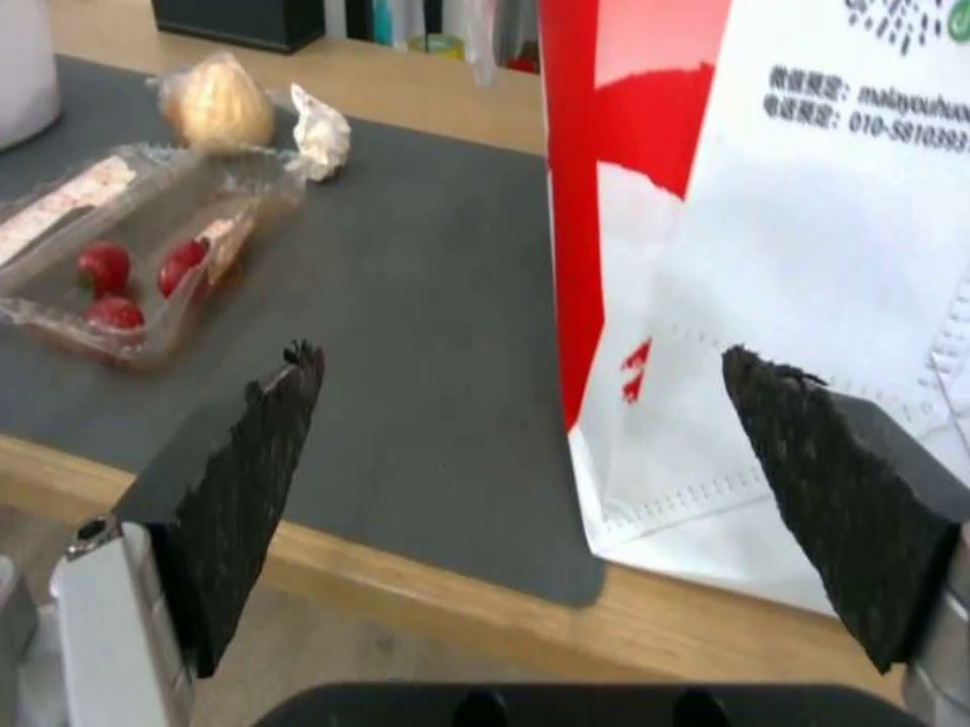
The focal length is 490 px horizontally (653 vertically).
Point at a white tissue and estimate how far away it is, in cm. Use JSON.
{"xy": [321, 134], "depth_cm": 45.3}
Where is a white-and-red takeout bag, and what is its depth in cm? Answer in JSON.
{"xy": [759, 158], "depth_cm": 15.7}
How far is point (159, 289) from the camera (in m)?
0.332
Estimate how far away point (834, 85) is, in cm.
14.5
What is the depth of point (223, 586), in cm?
8.7
